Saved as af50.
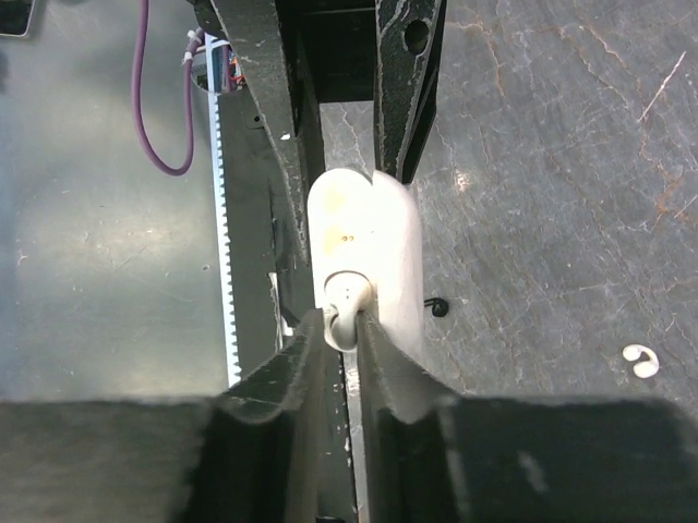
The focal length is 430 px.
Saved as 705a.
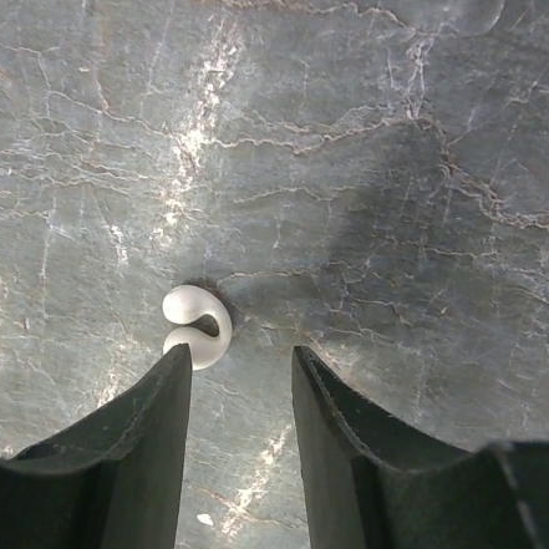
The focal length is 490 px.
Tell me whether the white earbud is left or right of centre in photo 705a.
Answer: Left
